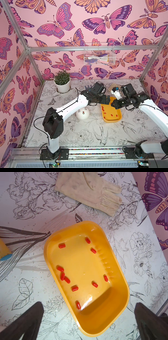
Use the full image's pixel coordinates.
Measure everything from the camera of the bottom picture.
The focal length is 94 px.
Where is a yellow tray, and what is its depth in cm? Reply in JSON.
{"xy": [84, 262], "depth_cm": 29.4}
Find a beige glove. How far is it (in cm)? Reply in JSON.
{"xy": [90, 192], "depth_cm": 33.6}
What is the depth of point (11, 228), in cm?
23.2
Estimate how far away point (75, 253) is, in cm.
28.5
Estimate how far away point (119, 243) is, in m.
0.368
